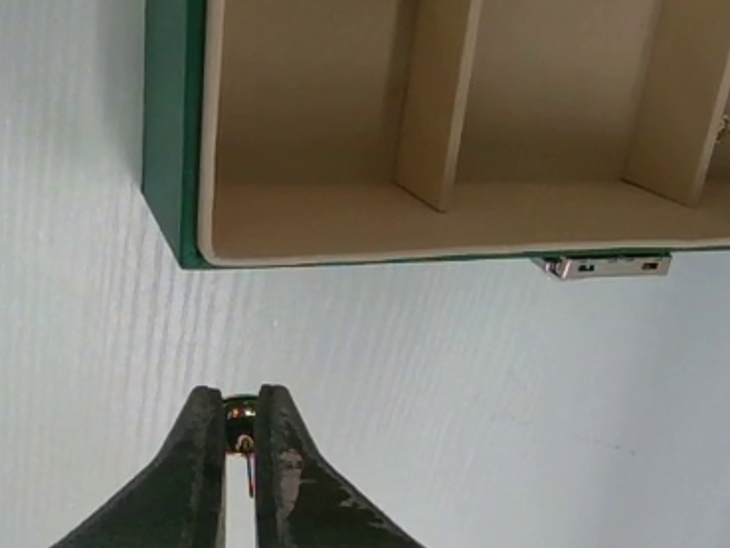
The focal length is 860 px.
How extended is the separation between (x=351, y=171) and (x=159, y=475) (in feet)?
0.532

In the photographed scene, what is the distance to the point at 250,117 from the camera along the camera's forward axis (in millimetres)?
232

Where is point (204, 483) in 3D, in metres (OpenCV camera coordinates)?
(-0.018, 0.024, 0.095)

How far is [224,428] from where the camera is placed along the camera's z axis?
0.384ft

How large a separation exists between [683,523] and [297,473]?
0.314m

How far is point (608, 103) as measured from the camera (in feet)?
0.899

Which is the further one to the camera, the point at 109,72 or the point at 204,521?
the point at 109,72

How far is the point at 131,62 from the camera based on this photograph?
0.218 meters

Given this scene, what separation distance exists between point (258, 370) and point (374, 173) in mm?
71

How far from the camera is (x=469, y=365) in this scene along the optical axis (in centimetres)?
29.6

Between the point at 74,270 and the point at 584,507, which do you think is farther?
the point at 584,507

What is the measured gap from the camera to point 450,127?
0.228 meters

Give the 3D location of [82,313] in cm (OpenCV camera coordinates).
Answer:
(-8.2, 1.1, 23.8)

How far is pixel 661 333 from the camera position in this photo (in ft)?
1.059

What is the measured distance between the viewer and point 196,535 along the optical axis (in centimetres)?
8.1

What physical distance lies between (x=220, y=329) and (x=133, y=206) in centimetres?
4.8

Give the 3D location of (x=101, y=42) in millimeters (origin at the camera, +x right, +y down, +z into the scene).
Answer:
(-68, -59, 213)

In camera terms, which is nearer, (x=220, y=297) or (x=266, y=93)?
(x=266, y=93)

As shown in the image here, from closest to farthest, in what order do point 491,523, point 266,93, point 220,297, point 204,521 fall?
point 204,521, point 266,93, point 220,297, point 491,523

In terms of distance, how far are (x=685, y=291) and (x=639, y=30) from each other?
0.099 meters

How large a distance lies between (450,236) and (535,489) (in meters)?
0.156

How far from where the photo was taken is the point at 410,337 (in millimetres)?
283

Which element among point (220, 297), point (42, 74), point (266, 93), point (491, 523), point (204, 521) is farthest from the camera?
point (491, 523)
